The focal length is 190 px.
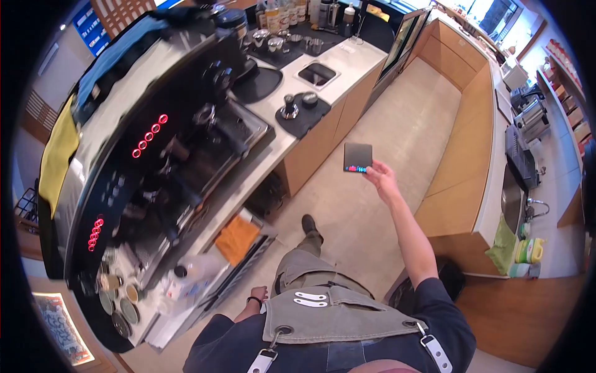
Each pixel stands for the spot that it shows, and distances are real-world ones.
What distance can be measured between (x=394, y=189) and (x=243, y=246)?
529mm

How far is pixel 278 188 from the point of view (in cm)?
118.8

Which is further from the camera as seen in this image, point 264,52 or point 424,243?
point 264,52

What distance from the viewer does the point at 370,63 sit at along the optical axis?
79.3cm

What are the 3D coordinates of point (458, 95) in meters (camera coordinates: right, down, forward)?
(2.282, -1.378, 1.920)

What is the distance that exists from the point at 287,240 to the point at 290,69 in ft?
3.67

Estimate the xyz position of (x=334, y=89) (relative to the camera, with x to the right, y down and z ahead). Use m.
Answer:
(0.120, -0.415, 0.725)

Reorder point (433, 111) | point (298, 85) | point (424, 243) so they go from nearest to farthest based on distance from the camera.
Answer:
1. point (424, 243)
2. point (298, 85)
3. point (433, 111)

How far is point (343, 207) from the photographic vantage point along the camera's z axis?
4.865ft

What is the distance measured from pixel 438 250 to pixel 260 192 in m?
1.10

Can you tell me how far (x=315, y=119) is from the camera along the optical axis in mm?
696

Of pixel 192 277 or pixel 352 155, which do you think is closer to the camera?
pixel 192 277

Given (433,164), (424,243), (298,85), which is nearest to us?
(424,243)

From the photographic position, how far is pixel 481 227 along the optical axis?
1.925ft

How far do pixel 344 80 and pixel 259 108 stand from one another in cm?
39.8

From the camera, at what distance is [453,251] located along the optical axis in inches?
30.04

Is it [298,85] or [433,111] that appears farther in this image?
[433,111]

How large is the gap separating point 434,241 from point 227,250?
1.01 metres

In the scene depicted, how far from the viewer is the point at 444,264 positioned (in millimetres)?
844

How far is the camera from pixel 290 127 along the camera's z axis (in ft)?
2.21

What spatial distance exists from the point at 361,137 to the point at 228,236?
146.0 centimetres

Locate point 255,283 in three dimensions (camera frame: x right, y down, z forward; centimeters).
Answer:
(-34.8, 66.4, 117.5)

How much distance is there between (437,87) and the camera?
78.27 inches
